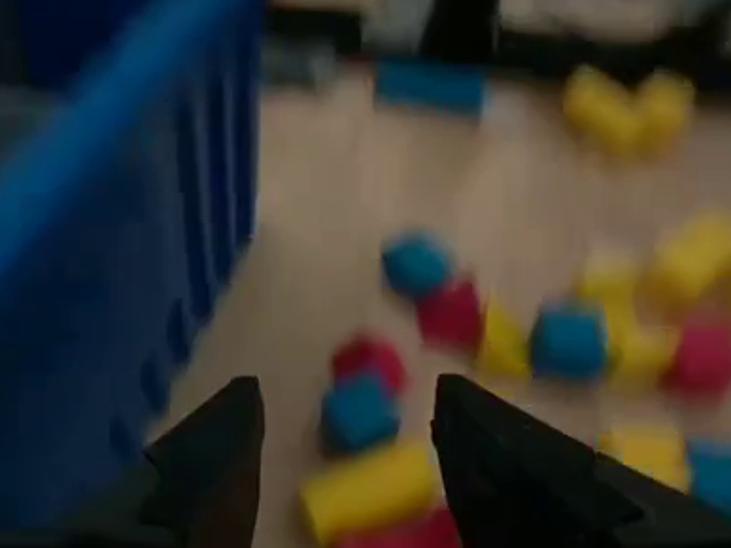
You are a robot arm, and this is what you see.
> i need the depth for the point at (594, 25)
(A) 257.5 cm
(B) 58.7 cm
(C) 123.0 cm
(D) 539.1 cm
(B)
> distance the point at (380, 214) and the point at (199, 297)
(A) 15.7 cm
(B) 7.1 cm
(A)
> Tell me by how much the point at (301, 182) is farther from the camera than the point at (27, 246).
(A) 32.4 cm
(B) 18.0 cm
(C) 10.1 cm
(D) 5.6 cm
(A)
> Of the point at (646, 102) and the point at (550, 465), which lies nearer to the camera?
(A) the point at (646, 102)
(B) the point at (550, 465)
(B)
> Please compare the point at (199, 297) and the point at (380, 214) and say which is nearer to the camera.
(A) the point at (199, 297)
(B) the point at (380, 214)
(A)
